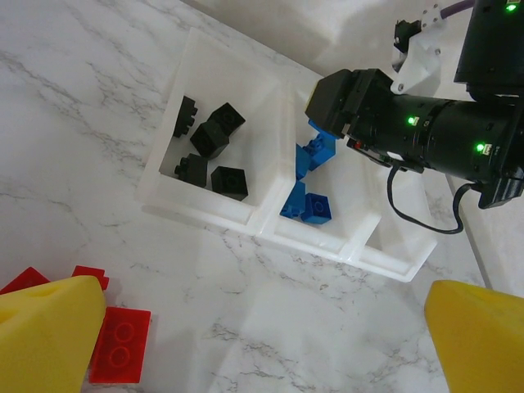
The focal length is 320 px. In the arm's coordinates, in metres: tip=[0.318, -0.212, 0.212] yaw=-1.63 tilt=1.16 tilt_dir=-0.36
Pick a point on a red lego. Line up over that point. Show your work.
Red lego: pixel (117, 359)
Where the gripper would land: (121, 347)
Gap right in the image ≈ -0.001 m
Gap up in the image ≈ -0.008 m
Image right, in the arm's axes = (cos(yaw), sin(yaw)) = (cos(-1.63), sin(-1.63)) = (-0.059, -0.998)
Image up, in the arm's axes = (-sin(yaw), cos(yaw)) = (0.998, -0.059)
Move = gap right × image right + gap up × image up = -0.001 × (-0.059, -0.998) + (-0.008) × (0.998, -0.059) = (-0.008, 0.001) m
Target = tip + move = (0.318, -0.212) + (-0.008, 0.001) = (0.310, -0.211) m
Distance to move = √((-0.008)² + 0.001²) = 0.008 m
Already lined up (within 0.02 m)? 0.008 < 0.02, so yes
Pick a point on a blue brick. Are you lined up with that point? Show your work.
Blue brick: pixel (321, 149)
Where the gripper would land: (121, 347)
Gap right in the image ≈ 0.187 m
Gap up in the image ≈ 0.245 m
Image right, in the arm's axes = (cos(yaw), sin(yaw)) = (cos(-1.63), sin(-1.63)) = (-0.059, -0.998)
Image up, in the arm's axes = (-sin(yaw), cos(yaw)) = (0.998, -0.059)
Move = gap right × image right + gap up × image up = 0.187 × (-0.059, -0.998) + 0.245 × (0.998, -0.059) = (0.233, -0.201) m
Target = tip + move = (0.318, -0.212) + (0.233, -0.201) = (0.551, -0.413) m
Distance to move = √(0.233² + (-0.201)²) = 0.308 m
Lined up (within 0.02 m)? 0.308 ≥ 0.02, so no
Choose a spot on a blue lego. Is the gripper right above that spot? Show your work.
Blue lego: pixel (317, 213)
Where the gripper would land: (121, 347)
Gap right in the image ≈ 0.193 m
Gap up in the image ≈ 0.164 m
Image right, in the arm's axes = (cos(yaw), sin(yaw)) = (cos(-1.63), sin(-1.63)) = (-0.059, -0.998)
Image up, in the arm's axes = (-sin(yaw), cos(yaw)) = (0.998, -0.059)
Move = gap right × image right + gap up × image up = 0.193 × (-0.059, -0.998) + 0.164 × (0.998, -0.059) = (0.152, -0.202) m
Target = tip + move = (0.318, -0.212) + (0.152, -0.202) = (0.470, -0.414) m
Distance to move = √(0.152² + (-0.202)²) = 0.253 m
Lined up (within 0.02 m)? 0.253 ≥ 0.02, so no
